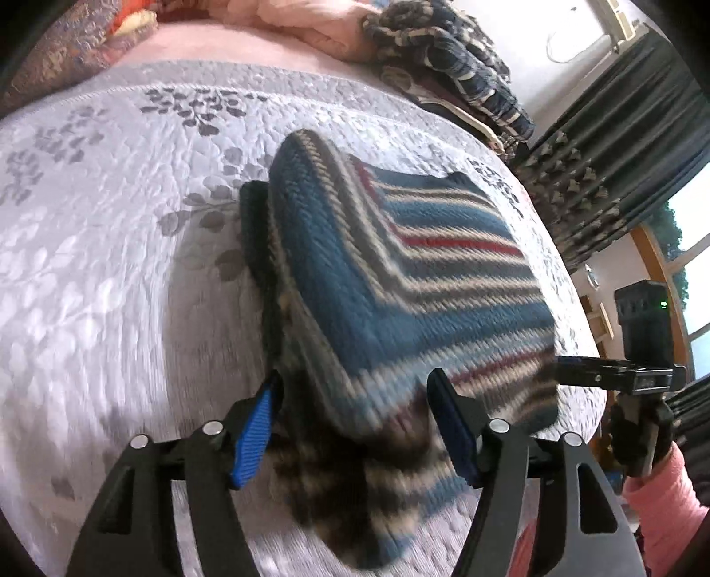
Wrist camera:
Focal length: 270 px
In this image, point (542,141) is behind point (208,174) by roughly 58.9 inches.
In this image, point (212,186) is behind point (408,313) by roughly 2.6 inches.
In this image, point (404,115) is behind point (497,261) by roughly 9.3 inches.
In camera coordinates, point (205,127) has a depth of 9.0 inches.
